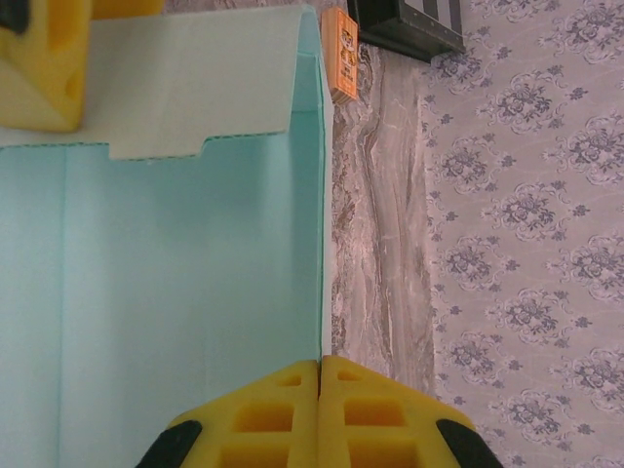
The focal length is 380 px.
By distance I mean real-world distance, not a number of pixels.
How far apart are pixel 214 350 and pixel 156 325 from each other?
0.086ft

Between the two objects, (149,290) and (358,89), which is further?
(358,89)

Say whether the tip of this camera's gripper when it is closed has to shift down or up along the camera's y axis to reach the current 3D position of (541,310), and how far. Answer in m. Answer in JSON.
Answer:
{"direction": "down", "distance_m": 0.047}

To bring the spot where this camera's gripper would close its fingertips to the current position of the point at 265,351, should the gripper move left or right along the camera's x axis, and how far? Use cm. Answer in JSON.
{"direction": "left", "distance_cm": 1.9}

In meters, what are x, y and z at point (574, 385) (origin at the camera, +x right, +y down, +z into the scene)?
(0.276, 0.160, 0.398)

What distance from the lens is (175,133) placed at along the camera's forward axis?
0.074 m

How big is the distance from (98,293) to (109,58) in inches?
4.09

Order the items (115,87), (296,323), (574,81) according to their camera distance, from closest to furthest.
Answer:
(115,87) < (296,323) < (574,81)

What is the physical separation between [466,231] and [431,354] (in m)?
0.150

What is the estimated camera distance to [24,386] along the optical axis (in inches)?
5.32

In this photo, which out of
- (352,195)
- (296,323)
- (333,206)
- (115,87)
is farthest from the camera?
(352,195)

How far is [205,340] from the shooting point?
0.483 ft

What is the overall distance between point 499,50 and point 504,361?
1.143ft

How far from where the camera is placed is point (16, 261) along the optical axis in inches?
5.15

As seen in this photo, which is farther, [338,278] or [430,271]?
[430,271]

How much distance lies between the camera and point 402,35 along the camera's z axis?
333 mm

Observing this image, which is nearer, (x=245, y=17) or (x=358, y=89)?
(x=245, y=17)

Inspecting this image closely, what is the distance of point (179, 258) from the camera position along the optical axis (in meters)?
0.152

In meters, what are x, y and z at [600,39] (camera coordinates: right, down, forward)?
(0.270, -0.184, 0.355)

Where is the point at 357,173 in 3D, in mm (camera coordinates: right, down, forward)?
(36, -50, 312)

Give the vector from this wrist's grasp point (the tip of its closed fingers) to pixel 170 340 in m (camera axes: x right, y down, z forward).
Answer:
(-0.058, 0.007, 0.056)

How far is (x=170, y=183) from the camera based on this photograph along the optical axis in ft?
0.503

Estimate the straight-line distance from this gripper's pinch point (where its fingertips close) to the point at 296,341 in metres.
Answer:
0.050

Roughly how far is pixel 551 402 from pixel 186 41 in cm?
49.5

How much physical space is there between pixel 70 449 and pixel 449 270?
414mm

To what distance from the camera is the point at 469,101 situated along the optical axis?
43.2cm

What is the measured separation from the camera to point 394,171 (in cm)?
36.8
